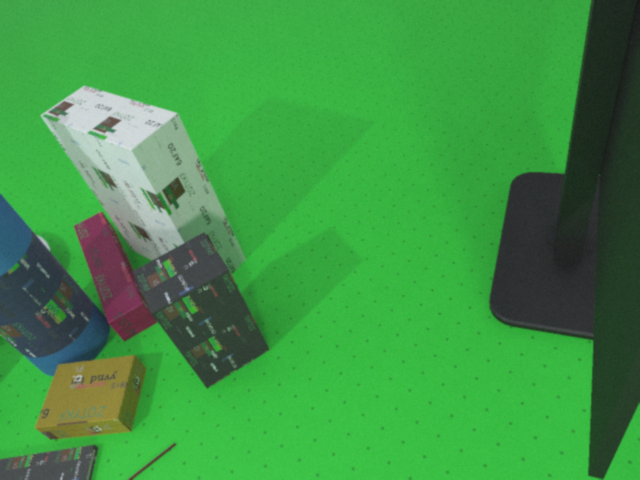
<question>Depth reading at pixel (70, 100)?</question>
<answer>Close to 568 mm.</answer>
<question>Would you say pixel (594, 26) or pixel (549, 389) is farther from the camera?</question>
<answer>Pixel (549, 389) sits farther back.</answer>
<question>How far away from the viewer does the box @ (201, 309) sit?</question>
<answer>Approximately 474 mm.</answer>
